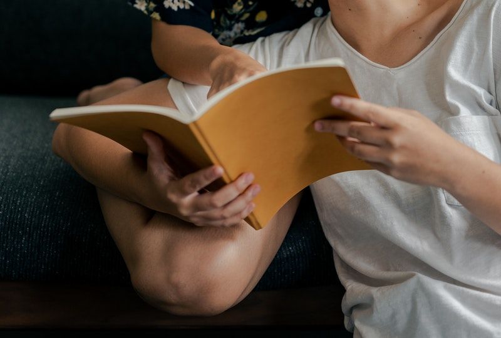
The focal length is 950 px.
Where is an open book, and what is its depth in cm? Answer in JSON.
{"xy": [245, 131], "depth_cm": 97.3}
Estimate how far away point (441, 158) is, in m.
0.981
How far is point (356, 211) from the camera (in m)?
1.181
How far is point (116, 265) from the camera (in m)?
1.247
